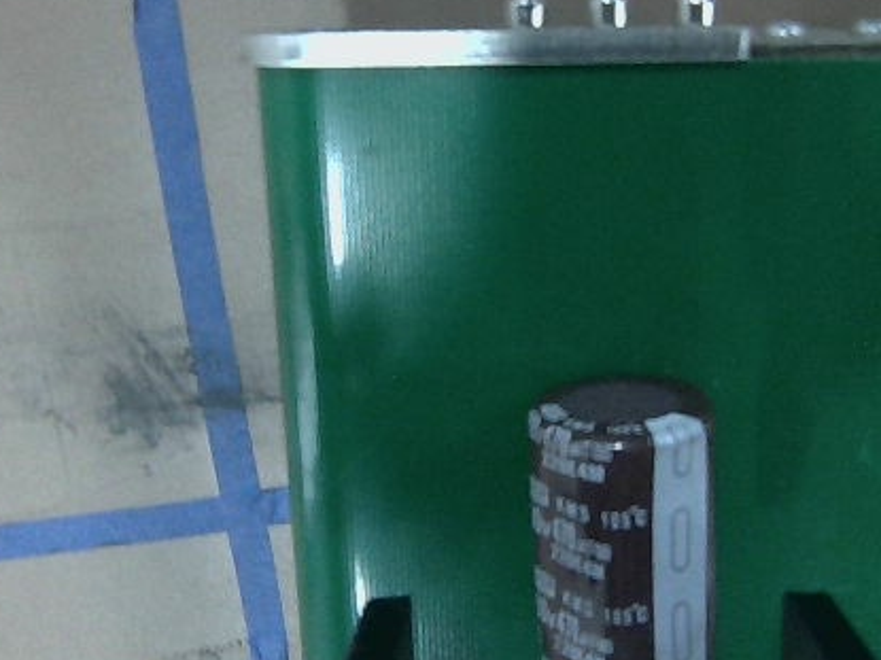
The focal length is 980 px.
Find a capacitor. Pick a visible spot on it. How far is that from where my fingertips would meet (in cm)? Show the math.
Where the fingertips would meet: pixel (593, 646), depth ≈ 16.0 cm
Capacitor: pixel (623, 480), depth ≈ 16.1 cm
Forward = object depth - fingertip depth = 16.1 - 16.0 = 0.1 cm
Right of the fingertips ≈ 0.5 cm
Down from the fingertips ≈ -2.7 cm
Straight-line distance = sqrt(forward^2 + right^2 + down^2) = sqrt(0.1^2 + 0.5^2 + (-2.7)^2) = 2.7 cm
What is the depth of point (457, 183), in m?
0.16
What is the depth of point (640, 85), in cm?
15.9
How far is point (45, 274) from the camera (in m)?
0.23
